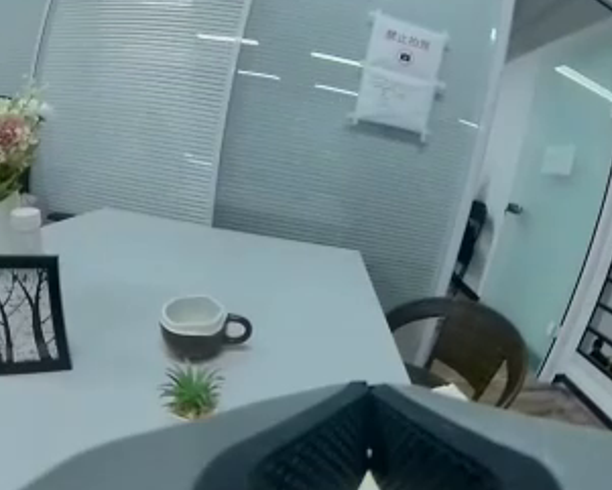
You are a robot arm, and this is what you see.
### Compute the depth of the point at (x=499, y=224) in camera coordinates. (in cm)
225.5 cm or so.

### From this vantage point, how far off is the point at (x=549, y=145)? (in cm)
It's about 167.5 cm away.

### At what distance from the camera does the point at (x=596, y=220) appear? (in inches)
About 49.6 in.

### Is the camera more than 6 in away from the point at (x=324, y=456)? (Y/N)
N

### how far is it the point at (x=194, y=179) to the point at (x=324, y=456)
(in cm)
Close to 134.3 cm.

